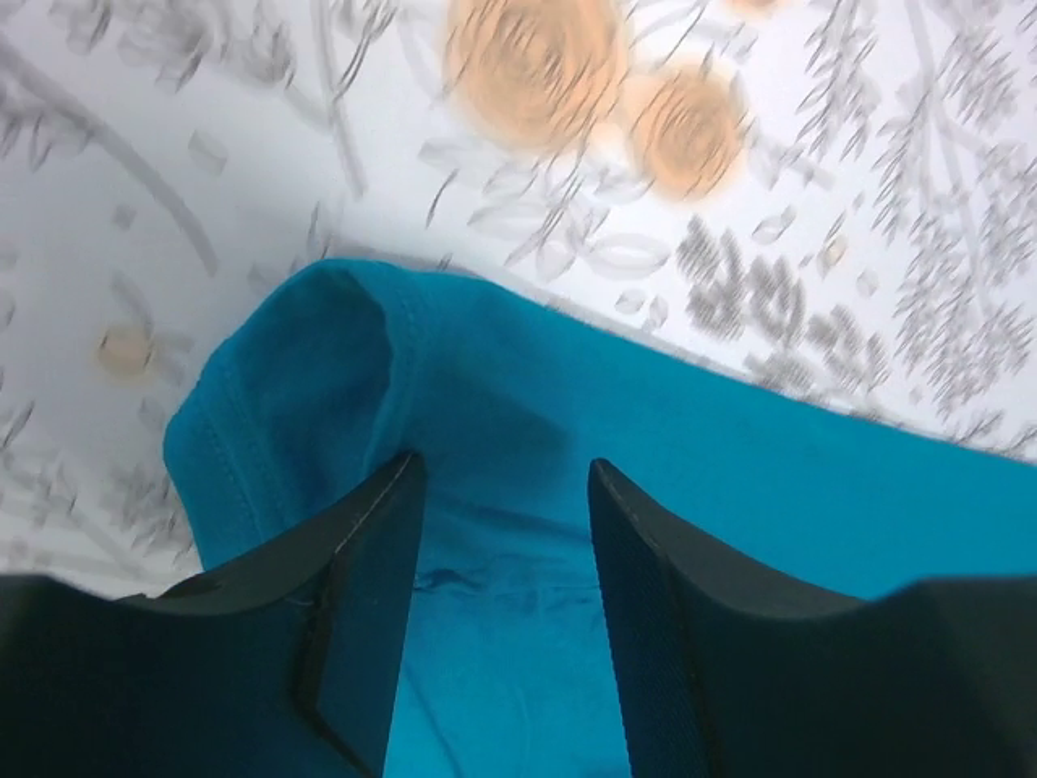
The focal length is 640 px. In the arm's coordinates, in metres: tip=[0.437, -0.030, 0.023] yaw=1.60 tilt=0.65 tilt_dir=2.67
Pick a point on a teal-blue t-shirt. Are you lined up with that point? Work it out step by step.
Teal-blue t-shirt: pixel (368, 360)
Where the gripper would land if lowered straight down: (495, 466)
Offset right in the picture ≈ -0.029 m
Offset up in the picture ≈ 0.030 m
Picture right, in the arm's axes = (cos(yaw), sin(yaw)) = (cos(1.60), sin(1.60)) = (-0.029, 1.000)
Picture up, in the arm's axes = (-sin(yaw), cos(yaw)) = (-1.000, -0.029)
Move = offset right × picture right + offset up × picture up = -0.029 × (-0.029, 1.000) + 0.030 × (-1.000, -0.029) = (-0.029, -0.030) m
Target = tip + move = (0.437, -0.030) + (-0.029, -0.030) = (0.408, -0.060) m
Length of the move = √((-0.029)² + (-0.030)²) = 0.042 m
Lined up (within 0.02 m)? 0.042 ≥ 0.02, so no
